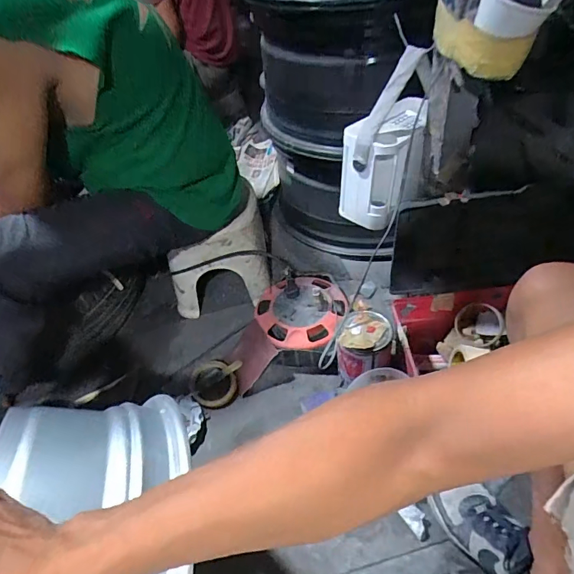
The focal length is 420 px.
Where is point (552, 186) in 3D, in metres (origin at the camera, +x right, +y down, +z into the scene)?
(0.424, -0.161, 0.678)

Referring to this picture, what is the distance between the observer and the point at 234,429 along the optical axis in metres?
0.827

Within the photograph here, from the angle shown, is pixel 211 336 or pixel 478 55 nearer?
pixel 478 55

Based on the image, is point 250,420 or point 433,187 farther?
point 250,420

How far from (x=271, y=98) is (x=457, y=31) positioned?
1.599ft

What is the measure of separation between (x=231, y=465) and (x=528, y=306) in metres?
0.385

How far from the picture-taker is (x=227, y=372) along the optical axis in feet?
2.882

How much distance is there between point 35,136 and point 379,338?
0.639 meters

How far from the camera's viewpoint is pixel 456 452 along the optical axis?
25.8 centimetres

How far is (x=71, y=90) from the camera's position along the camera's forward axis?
61.1 centimetres

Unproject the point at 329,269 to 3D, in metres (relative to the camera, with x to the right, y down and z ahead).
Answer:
(0.110, -0.045, 1.088)

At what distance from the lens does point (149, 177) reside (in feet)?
2.552

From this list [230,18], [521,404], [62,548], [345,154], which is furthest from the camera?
[230,18]

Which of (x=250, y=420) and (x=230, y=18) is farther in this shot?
(x=230, y=18)

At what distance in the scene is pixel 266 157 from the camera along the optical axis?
1.262 meters

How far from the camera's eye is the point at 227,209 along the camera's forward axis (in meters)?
0.859

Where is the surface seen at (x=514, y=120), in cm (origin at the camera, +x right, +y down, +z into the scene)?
(64.9, -47.7, 121.4)

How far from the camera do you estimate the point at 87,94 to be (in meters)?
0.617

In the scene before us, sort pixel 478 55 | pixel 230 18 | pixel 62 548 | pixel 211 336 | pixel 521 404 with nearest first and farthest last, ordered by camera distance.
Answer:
1. pixel 521 404
2. pixel 62 548
3. pixel 478 55
4. pixel 211 336
5. pixel 230 18

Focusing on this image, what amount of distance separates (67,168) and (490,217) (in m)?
0.721

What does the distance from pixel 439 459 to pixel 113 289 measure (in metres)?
0.841

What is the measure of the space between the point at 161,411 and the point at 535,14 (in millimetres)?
619

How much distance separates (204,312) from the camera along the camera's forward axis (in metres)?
1.036
